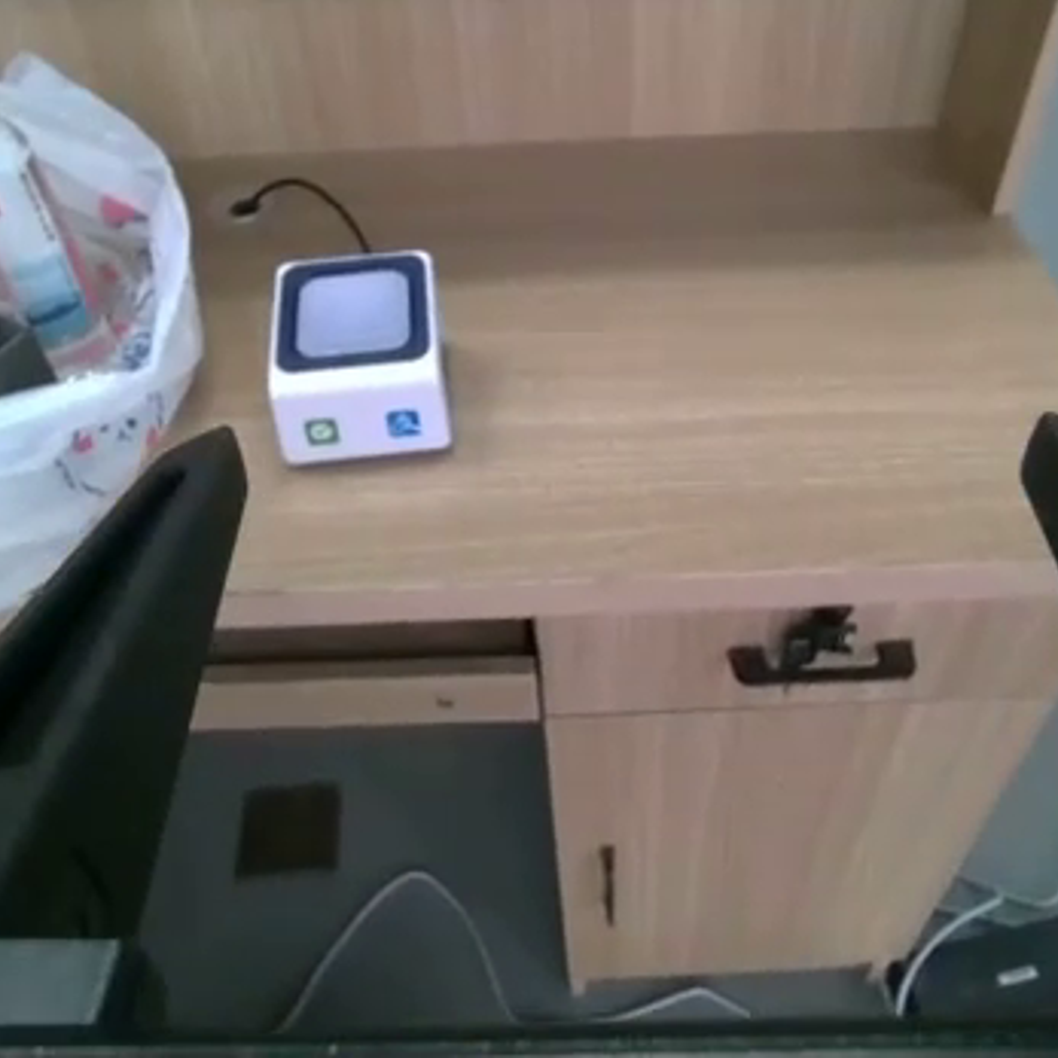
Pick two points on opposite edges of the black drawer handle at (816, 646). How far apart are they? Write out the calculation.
Real size ≈ 10.8 cm
Opposite edges: (729, 652), (908, 640)
Apparent size = √((908 − 729)² + (652 − 640)²) = 179 px
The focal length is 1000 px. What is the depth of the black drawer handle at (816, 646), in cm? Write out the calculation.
Depth = focal length × real size ÷ apparent size = 1000 × 10.8 ÷ 179 = 60.3 cm
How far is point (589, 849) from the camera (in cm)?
81.4
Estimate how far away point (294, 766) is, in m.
1.134
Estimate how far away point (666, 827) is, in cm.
79.5
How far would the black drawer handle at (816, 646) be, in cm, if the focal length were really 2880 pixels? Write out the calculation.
Depth = focal length × real size ÷ apparent size = 2880 × 10.8 ÷ 179 = 173.8 cm
